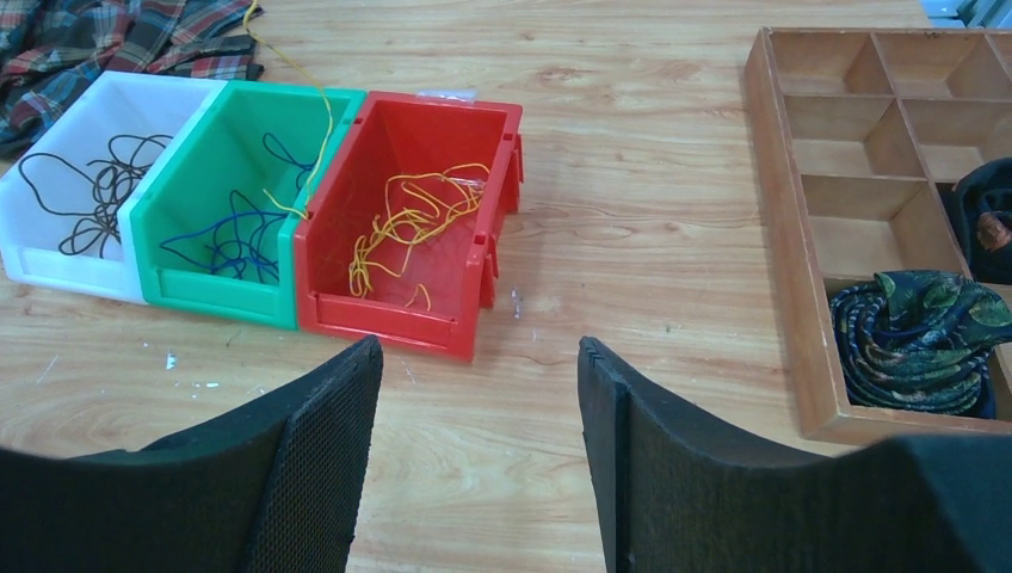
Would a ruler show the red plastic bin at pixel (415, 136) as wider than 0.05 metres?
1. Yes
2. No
1

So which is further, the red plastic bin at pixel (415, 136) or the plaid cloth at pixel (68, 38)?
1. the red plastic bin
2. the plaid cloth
2

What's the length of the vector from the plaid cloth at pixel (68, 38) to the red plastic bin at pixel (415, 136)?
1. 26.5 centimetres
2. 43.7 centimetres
2

